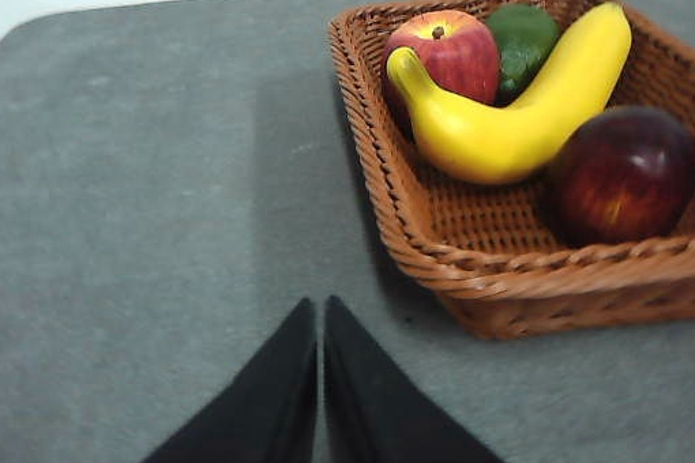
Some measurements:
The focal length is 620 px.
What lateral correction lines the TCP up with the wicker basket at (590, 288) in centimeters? right 8.9 centimeters
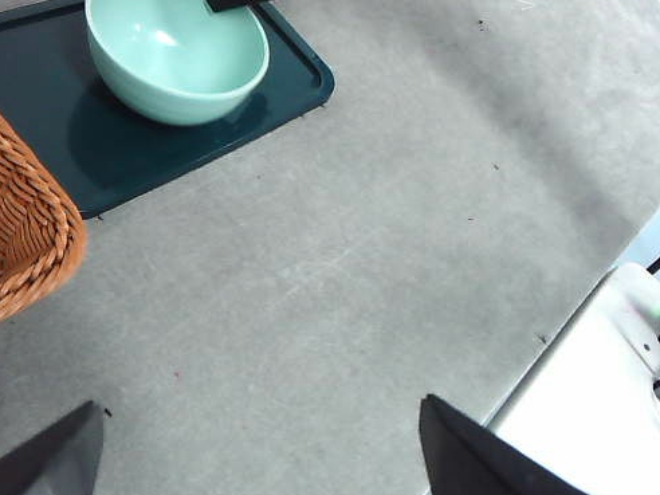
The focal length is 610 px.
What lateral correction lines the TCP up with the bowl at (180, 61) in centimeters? left 6.4 centimeters
